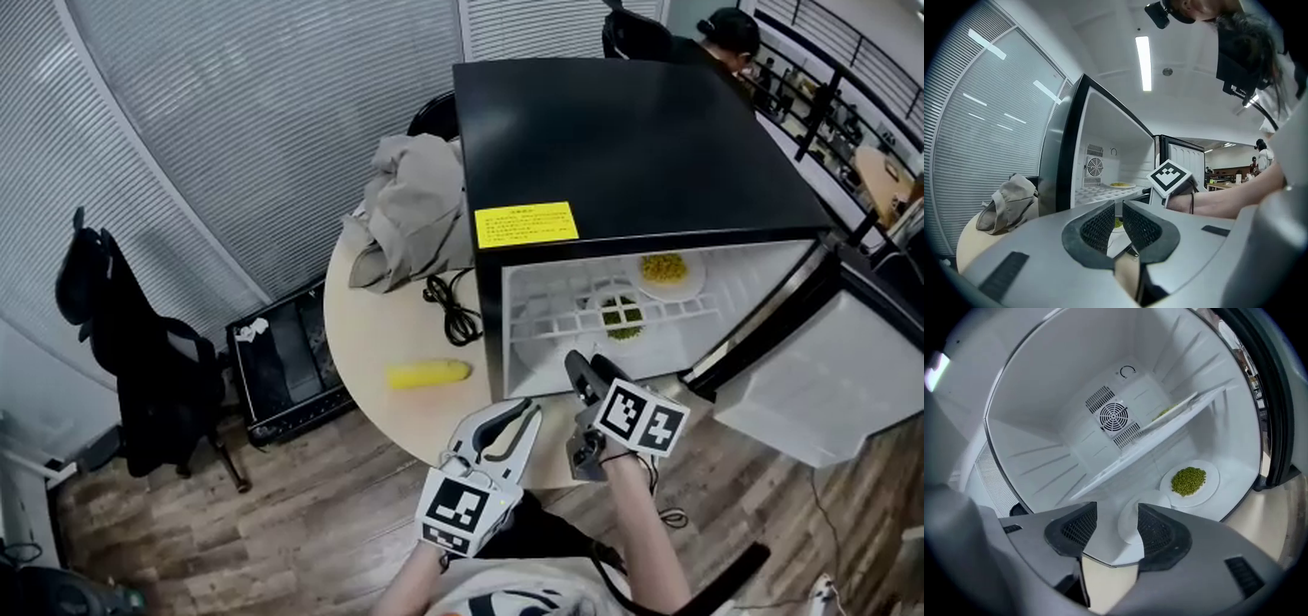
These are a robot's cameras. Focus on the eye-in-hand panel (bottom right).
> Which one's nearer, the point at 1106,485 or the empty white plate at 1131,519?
the empty white plate at 1131,519
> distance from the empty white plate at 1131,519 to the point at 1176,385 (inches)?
14.0 inches
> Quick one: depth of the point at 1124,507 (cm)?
28.5 centimetres
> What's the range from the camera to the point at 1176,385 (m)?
0.156 metres
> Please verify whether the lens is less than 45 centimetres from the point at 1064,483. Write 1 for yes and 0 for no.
1
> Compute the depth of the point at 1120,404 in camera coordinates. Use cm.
23.4 centimetres
